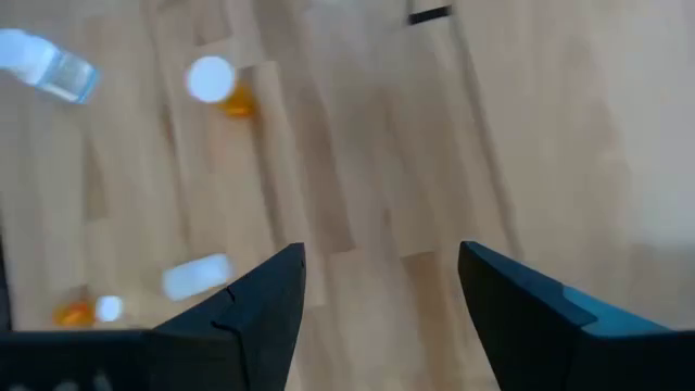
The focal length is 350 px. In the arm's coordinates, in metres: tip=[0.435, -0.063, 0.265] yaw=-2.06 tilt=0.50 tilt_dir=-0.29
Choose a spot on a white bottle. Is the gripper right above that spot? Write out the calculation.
White bottle: at (49, 68)
Spot straight below the gripper: (391, 247)
Offset right in the picture ~ -0.345 m
Offset up in the picture ~ 0.179 m
Picture right, in the arm's axes = (cos(yaw), sin(yaw)) = (cos(-2.06), sin(-2.06)) = (-0.470, -0.883)
Picture up, in the arm's axes = (-sin(yaw), cos(yaw)) = (0.883, -0.470)
Move = offset right * picture right + offset up * picture up = -0.345 * (-0.470, -0.883) + 0.179 * (0.883, -0.470) = (0.320, 0.221) m
Target = tip + move = (0.435, -0.063) + (0.320, 0.221) = (0.755, 0.158) m
Length of the move = sqrt(0.320**2 + 0.221**2) = 0.389 m
Lined up (within 0.02 m)? 0.389 >= 0.02, so no
